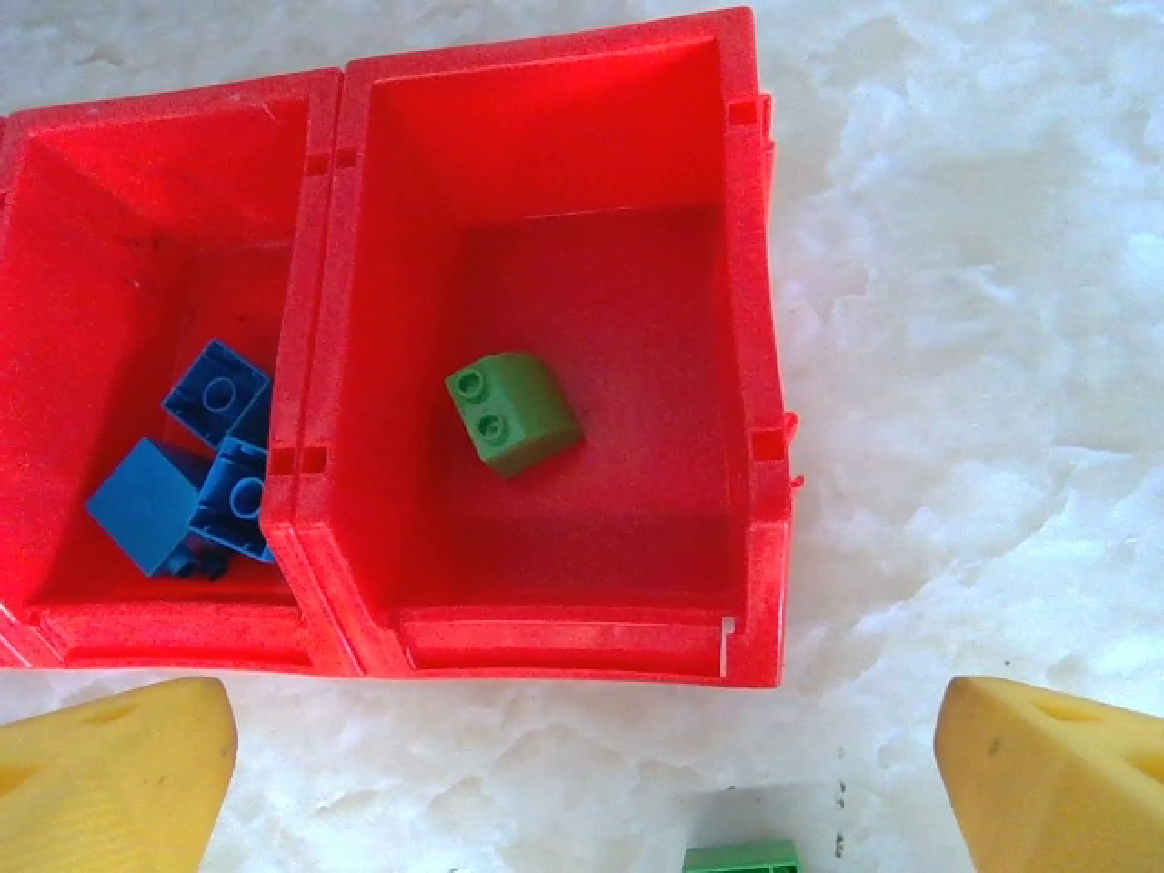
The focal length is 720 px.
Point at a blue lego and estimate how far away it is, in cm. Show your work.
Position in the image: (142, 504)
Endpoints: (122, 460), (224, 571)
Apparent size = √((224 − 122)² + (571 − 460)²) = 151 px
Real size ≈ 5.1 cm
Depth = focal length × real size ÷ apparent size = 720 × 5.1 ÷ 151 = 24.3 cm
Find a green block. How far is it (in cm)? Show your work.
Position in the image: (519, 419)
Endpoints: (485, 356), (540, 461)
Apparent size = √((540 − 485)² + (461 − 356)²) = 119 px
Real size ≈ 3.9 cm
Depth = focal length × real size ÷ apparent size = 720 × 3.9 ÷ 119 = 23.6 cm
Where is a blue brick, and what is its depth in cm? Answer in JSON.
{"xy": [224, 519], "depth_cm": 22.8}
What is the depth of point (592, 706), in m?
0.231
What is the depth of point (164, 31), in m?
0.343
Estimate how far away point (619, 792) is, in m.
0.223
